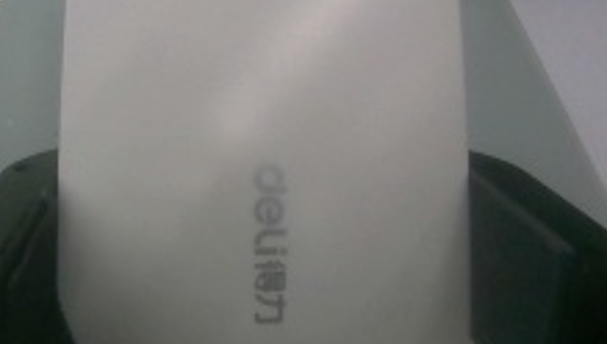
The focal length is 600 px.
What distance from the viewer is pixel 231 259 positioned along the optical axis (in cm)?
8.4

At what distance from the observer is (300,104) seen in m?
0.086

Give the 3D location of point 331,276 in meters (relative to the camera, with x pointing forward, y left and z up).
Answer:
(0.086, -0.003, -0.014)

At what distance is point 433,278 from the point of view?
9.1cm

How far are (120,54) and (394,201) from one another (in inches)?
1.74

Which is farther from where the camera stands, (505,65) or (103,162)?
(505,65)

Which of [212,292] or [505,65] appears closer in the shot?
[212,292]

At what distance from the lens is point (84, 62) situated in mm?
82

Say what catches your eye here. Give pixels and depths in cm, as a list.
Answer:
- blurred white eraser (261, 165): 8.4 cm

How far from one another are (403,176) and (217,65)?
0.031 m

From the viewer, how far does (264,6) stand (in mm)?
86

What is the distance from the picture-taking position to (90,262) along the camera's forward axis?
0.082 metres

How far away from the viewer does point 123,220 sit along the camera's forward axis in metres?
0.082

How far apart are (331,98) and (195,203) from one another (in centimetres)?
2.4

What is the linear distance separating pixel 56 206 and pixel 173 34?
3.0cm

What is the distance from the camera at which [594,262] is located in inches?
2.83

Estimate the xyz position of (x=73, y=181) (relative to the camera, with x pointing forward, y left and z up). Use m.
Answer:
(0.081, 0.032, -0.001)

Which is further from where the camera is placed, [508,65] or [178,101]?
[508,65]
